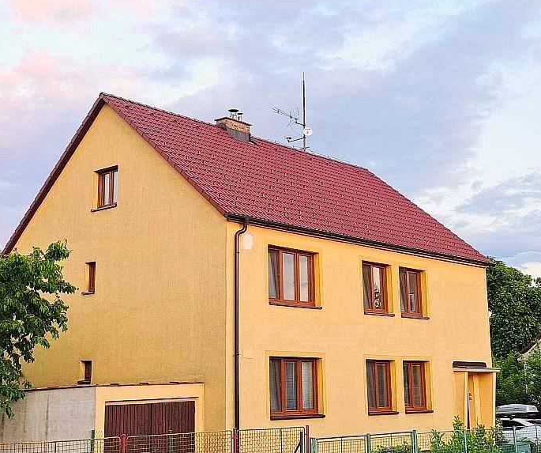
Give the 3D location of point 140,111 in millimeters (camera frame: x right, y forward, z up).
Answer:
(-3466, 23202, 3066)

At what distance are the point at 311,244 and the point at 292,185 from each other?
2.78 m

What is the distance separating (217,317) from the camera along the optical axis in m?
19.6

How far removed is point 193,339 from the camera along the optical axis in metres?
20.0

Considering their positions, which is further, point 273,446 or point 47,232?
point 47,232

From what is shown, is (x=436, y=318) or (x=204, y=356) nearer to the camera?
(x=204, y=356)

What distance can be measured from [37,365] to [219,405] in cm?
702

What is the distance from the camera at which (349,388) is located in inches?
867

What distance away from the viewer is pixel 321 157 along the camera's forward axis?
28234mm

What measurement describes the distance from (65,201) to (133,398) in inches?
317

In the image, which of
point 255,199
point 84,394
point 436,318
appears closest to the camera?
point 84,394

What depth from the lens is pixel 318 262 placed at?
2204cm

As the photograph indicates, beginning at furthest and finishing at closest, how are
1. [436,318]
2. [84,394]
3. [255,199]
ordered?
[436,318] > [255,199] > [84,394]

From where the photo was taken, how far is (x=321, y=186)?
2545 cm

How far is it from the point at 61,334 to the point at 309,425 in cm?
721

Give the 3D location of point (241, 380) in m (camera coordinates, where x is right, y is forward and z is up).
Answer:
(-0.64, 19.23, -3.38)

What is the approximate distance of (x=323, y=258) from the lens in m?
22.1

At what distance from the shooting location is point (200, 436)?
17796mm

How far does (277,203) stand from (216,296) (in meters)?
3.52

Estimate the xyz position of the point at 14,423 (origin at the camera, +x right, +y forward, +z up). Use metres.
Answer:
(-5.63, 19.43, -4.32)

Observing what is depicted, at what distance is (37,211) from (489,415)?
15119 mm

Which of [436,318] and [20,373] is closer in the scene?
[20,373]

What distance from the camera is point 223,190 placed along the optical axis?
822 inches
